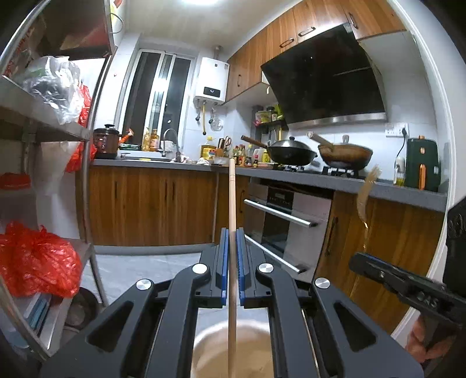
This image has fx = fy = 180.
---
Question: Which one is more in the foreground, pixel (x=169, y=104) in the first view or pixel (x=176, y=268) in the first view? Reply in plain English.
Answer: It looks like pixel (x=176, y=268) in the first view is nearer.

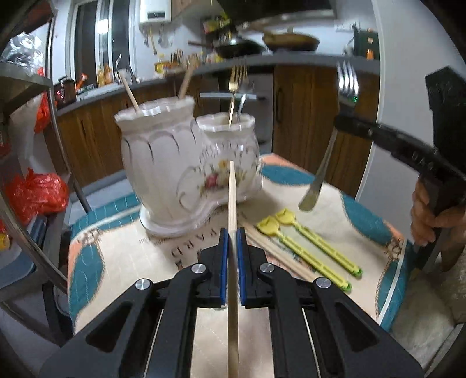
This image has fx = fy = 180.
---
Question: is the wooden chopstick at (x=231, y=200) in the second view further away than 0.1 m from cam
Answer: yes

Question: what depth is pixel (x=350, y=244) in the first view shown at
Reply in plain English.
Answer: 0.49 m or so.

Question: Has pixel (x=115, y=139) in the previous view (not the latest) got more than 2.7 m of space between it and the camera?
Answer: no

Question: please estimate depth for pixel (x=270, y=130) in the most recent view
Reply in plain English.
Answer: That's 0.74 m.

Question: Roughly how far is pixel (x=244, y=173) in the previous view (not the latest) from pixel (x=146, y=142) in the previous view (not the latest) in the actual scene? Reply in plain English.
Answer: About 1.27 m.

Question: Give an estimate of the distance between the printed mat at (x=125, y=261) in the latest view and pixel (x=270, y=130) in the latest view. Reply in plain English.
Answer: 0.73 m or so.

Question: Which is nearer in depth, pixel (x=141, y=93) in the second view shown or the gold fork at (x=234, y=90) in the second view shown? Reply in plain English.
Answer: I'd say the gold fork at (x=234, y=90) in the second view shown.

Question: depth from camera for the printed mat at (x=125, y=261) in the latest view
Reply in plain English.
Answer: Estimated at 0.18 m.

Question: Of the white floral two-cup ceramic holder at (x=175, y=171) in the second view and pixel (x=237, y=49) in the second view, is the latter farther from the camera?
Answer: yes

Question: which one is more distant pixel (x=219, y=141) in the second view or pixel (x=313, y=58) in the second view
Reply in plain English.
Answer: That would be pixel (x=313, y=58) in the second view.

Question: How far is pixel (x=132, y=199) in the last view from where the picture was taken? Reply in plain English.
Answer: I'd estimate 0.26 m.

